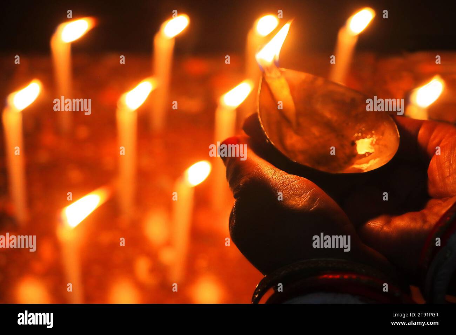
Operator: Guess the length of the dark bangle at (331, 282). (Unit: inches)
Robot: about 2.7 in
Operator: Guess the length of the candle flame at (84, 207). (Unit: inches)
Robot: about 1.5 in
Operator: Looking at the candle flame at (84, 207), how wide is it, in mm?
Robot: about 12 mm
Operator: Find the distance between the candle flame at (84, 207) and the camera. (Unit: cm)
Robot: about 52.2 cm
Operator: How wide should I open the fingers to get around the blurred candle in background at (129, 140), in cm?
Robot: about 1.3 cm
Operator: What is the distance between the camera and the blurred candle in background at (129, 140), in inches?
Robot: about 23.6 in
